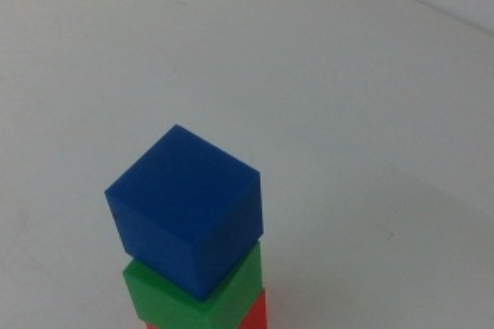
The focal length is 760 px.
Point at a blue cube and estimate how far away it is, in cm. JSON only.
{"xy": [183, 197], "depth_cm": 34.4}
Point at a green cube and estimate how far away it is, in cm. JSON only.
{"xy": [202, 323], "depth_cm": 38.2}
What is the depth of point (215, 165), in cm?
35.1
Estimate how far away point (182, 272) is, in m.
0.359
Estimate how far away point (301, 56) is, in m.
0.616
